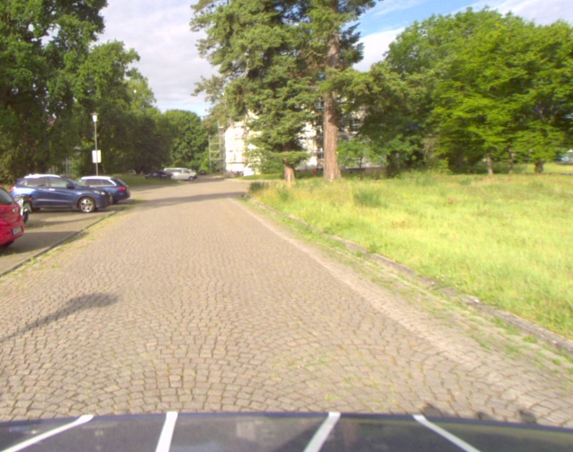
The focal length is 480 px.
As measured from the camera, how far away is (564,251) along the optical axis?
925 centimetres

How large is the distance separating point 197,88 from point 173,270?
29370 millimetres

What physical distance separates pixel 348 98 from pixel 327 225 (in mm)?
19022

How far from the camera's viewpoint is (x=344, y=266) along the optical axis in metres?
8.99

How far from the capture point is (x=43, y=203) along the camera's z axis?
58.2 feet

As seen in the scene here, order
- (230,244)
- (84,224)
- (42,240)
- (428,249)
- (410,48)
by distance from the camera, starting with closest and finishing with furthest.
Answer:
(428,249)
(230,244)
(42,240)
(84,224)
(410,48)

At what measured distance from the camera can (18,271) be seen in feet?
26.1

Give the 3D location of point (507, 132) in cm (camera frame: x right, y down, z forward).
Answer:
(1512, -699, 3893)

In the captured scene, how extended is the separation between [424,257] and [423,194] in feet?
42.4

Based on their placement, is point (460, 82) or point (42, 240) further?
point (460, 82)

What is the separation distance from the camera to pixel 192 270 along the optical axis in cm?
800

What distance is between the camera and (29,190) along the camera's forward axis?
57.8 feet

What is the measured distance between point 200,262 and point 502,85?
109 ft

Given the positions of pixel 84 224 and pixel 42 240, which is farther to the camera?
pixel 84 224

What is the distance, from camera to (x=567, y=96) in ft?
122

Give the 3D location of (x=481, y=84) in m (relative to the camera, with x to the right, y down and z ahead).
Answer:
(13.53, -10.60, 38.74)

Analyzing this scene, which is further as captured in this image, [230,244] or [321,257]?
[230,244]

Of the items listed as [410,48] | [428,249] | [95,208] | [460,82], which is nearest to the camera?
[428,249]

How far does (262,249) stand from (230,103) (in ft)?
81.3

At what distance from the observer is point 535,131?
3791 centimetres

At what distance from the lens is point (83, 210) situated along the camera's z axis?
18183 mm

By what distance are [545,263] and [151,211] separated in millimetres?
14131

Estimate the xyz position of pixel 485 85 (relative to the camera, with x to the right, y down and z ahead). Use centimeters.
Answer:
(1393, -1057, 3906)
